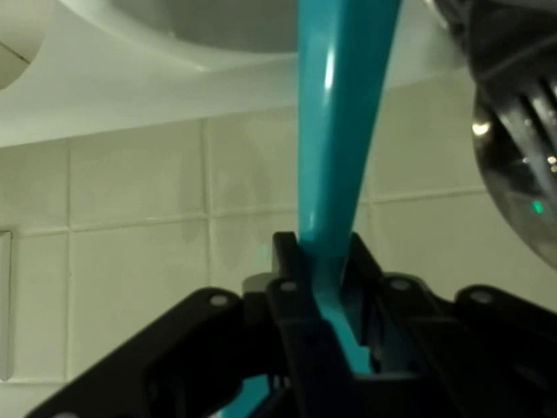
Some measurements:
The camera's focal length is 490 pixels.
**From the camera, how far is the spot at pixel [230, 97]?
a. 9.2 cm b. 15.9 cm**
b

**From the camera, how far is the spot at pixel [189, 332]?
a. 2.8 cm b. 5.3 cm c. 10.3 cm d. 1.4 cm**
c

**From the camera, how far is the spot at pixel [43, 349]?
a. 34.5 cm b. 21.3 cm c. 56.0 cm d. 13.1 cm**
a

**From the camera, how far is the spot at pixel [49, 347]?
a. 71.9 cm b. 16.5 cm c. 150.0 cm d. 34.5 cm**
d

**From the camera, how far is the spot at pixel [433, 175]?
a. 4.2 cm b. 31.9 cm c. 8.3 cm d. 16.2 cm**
b

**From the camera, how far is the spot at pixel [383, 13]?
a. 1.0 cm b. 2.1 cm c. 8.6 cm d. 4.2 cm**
c

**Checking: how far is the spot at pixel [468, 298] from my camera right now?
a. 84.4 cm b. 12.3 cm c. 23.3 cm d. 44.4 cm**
b

